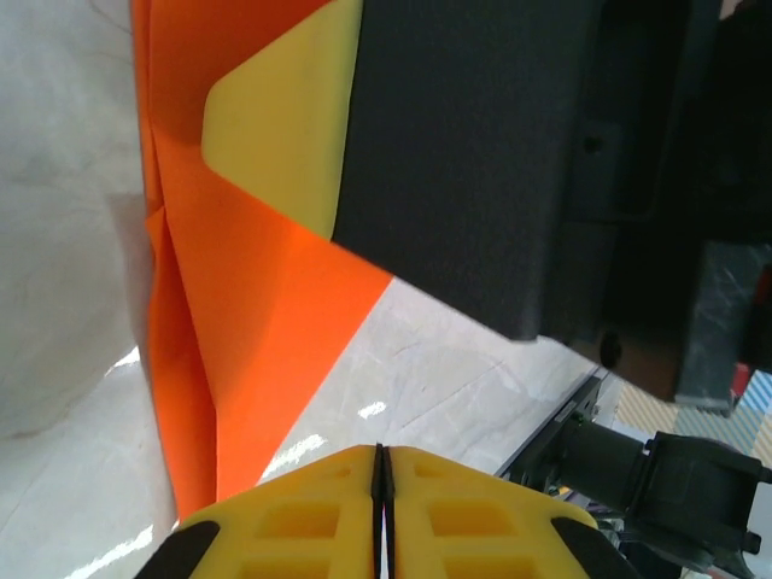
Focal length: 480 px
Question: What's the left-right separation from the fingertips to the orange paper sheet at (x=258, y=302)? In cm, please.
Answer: Left by 3.2cm

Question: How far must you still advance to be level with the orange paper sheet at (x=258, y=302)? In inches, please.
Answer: About 1.6in

